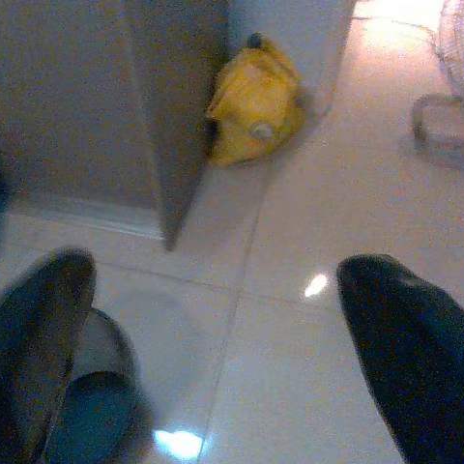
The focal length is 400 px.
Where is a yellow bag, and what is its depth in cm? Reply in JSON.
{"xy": [253, 101], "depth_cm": 92.3}
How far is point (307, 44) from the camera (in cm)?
103.3
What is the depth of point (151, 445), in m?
0.690
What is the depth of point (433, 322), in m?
0.068
